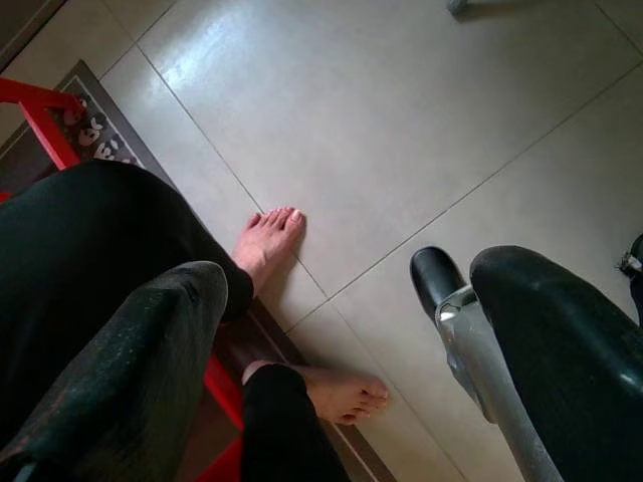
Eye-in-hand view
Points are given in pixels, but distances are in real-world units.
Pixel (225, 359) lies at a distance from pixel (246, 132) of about sixteen inches.
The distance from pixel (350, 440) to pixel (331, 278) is eleven inches.
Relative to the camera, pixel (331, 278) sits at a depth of twenty-eight inches.
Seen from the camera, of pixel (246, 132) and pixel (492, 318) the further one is pixel (246, 132).
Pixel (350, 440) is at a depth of twenty-eight inches.
